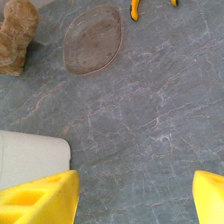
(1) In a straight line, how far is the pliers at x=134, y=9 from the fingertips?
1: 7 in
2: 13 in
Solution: 2
